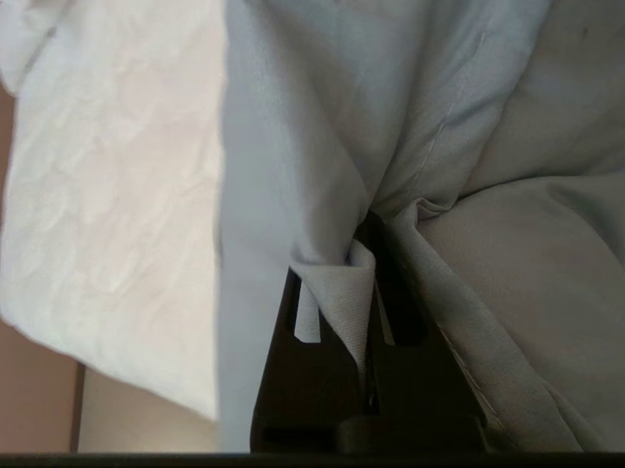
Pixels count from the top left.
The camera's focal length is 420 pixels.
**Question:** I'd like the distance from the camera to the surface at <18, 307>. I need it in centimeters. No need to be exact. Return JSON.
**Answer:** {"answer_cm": 115}

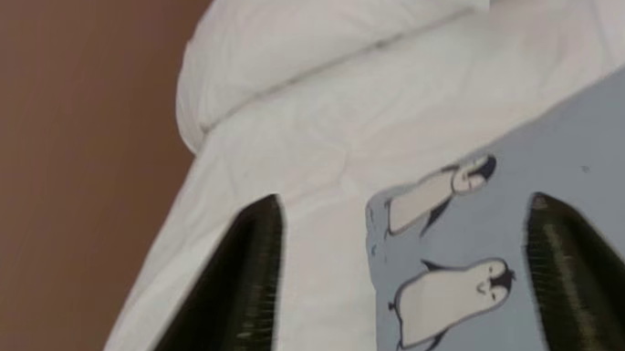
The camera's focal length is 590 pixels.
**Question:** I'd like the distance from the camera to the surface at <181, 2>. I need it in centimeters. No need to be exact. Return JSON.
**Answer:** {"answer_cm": 225}

